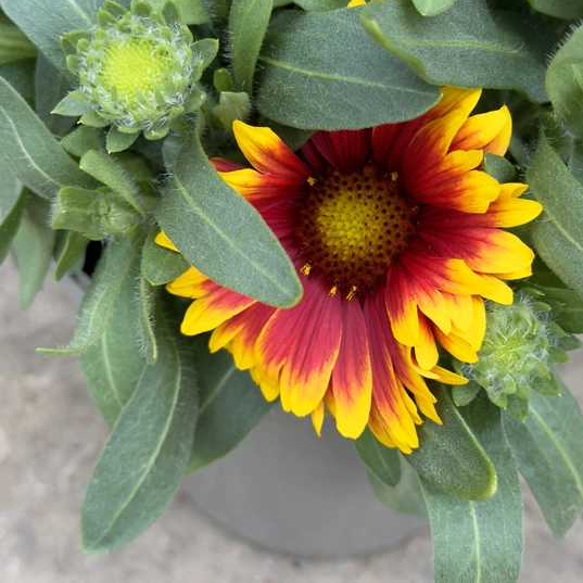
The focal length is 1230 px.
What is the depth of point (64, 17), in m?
0.258
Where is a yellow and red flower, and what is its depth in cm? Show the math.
Position in the image: (372, 264)
Opposite edges: (275, 397), (480, 91)
Size in pixels = √((480 - 275)² + (397 - 91)²) = 368 px
Actual size ≈ 8.0 cm
Depth = focal length · actual size / size in pixels = 1230 · 8.0 / 368 = 26.7 cm
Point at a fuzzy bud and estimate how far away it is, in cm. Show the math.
Position in the image: (136, 70)
Opposite edges: (53, 111), (216, 50)
Size in pixels = √((216 - 53)² + (111 - 50)²) = 174 px
Actual size ≈ 3.4 cm
Depth = focal length · actual size / size in pixels = 1230 · 3.4 / 174 = 24.0 cm
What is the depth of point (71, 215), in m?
0.260
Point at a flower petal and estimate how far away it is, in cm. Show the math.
Position in the image: (387, 384)
Opposite edges: (369, 296), (404, 452)
Size in pixels = √((404 - 369)² + (452 - 296)²) = 160 px
Actual size ≈ 3.4 cm
Depth = focal length · actual size / size in pixels = 1230 · 3.4 / 160 = 26.1 cm
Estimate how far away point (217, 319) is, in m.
0.261
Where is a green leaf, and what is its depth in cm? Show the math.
Position in the image: (143, 452)
Opposite edges: (102, 552), (185, 345)
Size in pixels = √((185 - 102)² + (552 - 345)²) = 223 px
Actual size ≈ 5.3 cm
Depth = focal length · actual size / size in pixels = 1230 · 5.3 / 223 = 29.2 cm
